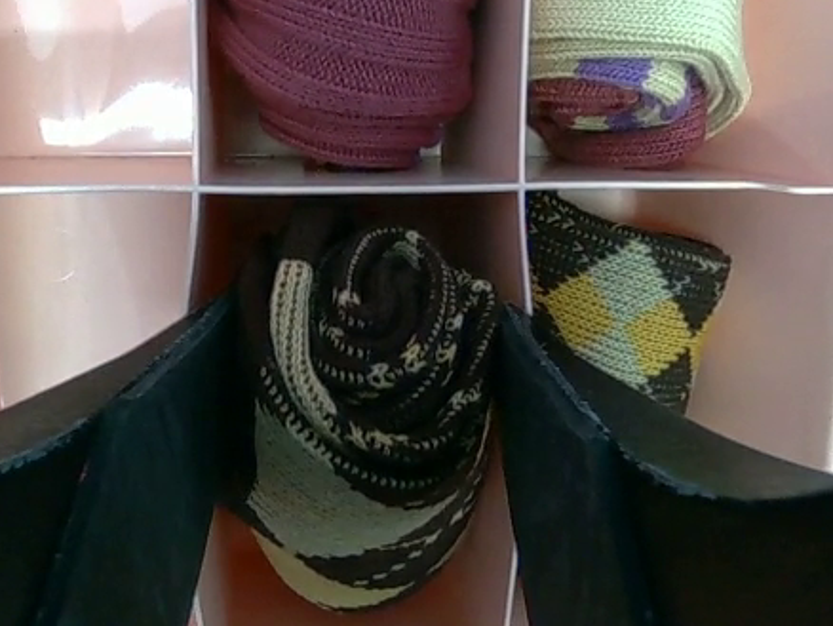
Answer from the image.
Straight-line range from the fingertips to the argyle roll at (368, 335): 1 in.
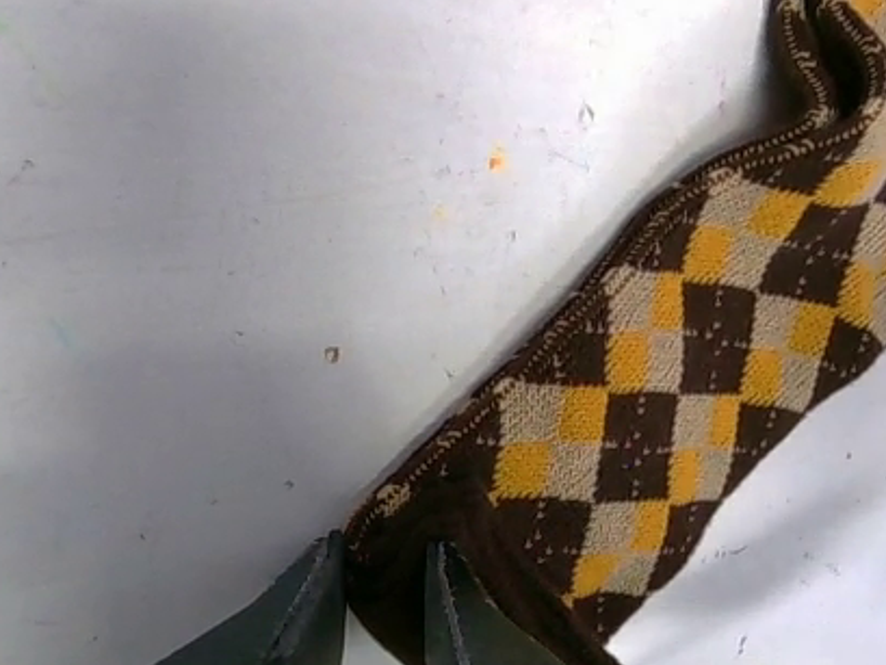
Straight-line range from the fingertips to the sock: 4 in.
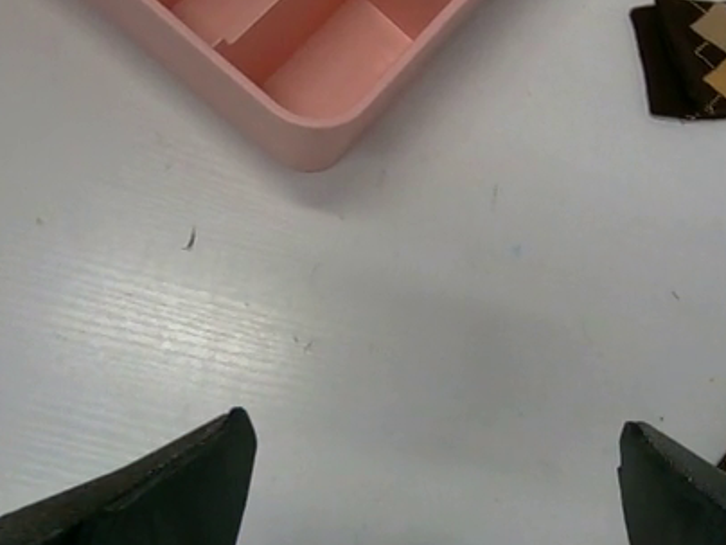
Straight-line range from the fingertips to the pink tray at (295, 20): 11 in.
